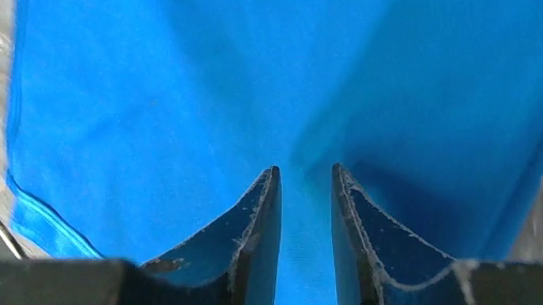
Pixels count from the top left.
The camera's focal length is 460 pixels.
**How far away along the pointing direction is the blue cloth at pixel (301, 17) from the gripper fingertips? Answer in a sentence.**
Along the gripper's pointing direction, the blue cloth at pixel (301, 17) lies ahead of the fingertips by 4.3 cm.

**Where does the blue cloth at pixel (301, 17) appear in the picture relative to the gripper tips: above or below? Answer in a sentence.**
The blue cloth at pixel (301, 17) appears above the gripper tips in the picture.

